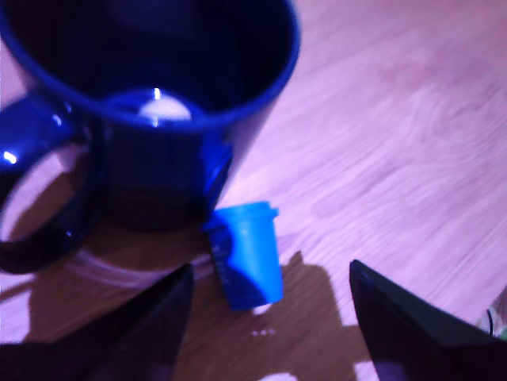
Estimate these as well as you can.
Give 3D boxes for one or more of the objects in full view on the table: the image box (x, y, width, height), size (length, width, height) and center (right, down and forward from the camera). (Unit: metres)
- blue plastic cup: [204, 202, 79, 108]; [0.040, 0.029, 0.034]; [-0.005, 0.031, 0.157] m

